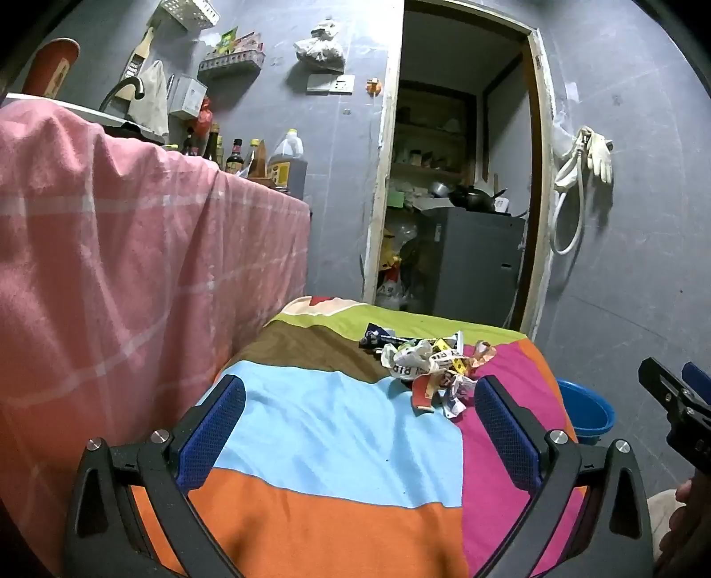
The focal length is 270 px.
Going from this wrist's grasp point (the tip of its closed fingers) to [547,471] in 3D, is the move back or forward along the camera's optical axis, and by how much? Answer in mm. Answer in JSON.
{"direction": "back", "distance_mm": 81}

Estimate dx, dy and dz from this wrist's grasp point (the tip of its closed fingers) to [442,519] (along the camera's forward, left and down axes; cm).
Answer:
(0.1, -5.7, 11.2)

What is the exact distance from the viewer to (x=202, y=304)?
27.7 cm

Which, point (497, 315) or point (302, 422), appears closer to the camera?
point (302, 422)

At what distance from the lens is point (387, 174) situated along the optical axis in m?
0.883

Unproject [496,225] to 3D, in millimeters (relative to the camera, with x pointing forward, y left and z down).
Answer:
(1253, -725, -386)

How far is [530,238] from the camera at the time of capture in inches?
39.12

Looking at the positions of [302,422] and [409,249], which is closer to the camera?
[302,422]

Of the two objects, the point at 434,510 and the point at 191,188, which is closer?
the point at 434,510

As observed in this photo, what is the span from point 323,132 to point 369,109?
0.189 meters

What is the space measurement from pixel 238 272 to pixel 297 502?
0.332 m

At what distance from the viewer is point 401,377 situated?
10.34 inches

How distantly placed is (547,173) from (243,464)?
129.0cm

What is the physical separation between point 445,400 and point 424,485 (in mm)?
112

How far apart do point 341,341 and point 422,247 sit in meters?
1.322

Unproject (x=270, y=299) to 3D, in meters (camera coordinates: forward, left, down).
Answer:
(0.546, 0.179, -0.002)

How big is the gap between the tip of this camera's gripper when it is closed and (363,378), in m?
0.189

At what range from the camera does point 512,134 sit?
1.350 metres

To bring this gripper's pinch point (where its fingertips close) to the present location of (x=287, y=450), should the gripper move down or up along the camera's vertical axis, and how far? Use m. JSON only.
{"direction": "down", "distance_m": 0.088}

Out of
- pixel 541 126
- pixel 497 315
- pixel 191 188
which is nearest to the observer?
pixel 191 188

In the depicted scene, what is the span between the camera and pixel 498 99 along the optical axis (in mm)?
1445

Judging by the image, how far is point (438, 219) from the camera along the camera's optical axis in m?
1.357

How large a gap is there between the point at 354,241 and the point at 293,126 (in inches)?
19.10

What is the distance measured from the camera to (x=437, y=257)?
1354mm

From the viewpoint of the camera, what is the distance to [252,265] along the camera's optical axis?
1.434 feet

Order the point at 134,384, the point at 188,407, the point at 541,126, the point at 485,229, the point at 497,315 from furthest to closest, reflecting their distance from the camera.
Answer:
the point at 497,315, the point at 485,229, the point at 541,126, the point at 188,407, the point at 134,384

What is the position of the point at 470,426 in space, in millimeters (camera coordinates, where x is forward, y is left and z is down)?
(234, -113, 126)
